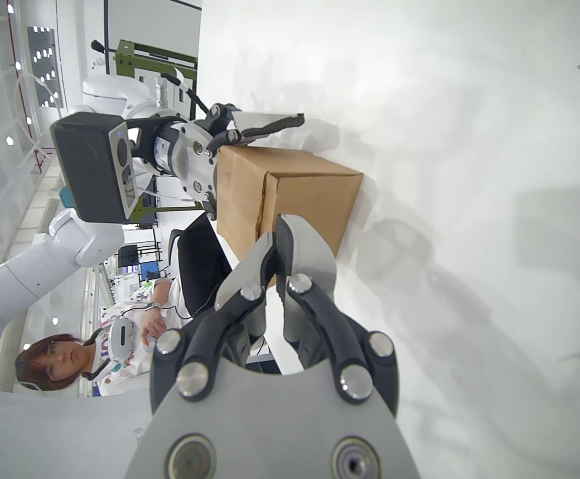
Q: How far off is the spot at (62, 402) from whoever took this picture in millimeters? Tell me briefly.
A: I'd estimate 294 millimeters.
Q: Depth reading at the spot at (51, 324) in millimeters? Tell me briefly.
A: I'd estimate 4032 millimeters.
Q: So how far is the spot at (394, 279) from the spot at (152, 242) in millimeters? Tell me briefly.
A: Around 6306 millimeters, point to point.
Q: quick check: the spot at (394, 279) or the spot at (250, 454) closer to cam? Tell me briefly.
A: The spot at (250, 454) is nearer.
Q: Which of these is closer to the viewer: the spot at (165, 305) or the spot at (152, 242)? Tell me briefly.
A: The nearer one is the spot at (165, 305).
